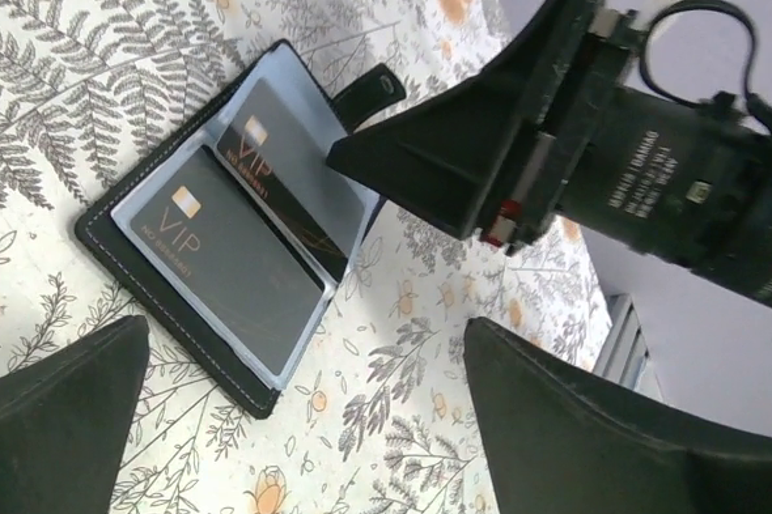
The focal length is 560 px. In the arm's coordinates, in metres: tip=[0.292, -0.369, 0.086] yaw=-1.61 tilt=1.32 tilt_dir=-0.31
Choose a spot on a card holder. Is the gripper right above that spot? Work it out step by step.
Card holder: at (376, 90)
Where the gripper would land: (152, 359)
Error right in the image ≈ 0.093 m
Error up in the image ≈ 0.143 m
Image right, in the arm's axes = (cos(yaw), sin(yaw)) = (cos(-1.61), sin(-1.61)) = (-0.039, -0.999)
Image up, in the arm's axes = (-sin(yaw), cos(yaw)) = (0.999, -0.039)
Move = error right × image right + error up × image up = 0.093 × (-0.039, -0.999) + 0.143 × (0.999, -0.039) = (0.139, -0.098) m
New position = tip + move = (0.292, -0.369) + (0.139, -0.098) = (0.431, -0.467) m
Length of the move = √(0.139² + (-0.098)²) = 0.170 m
Lined up (within 0.02 m)? 0.170 ≥ 0.02, so no
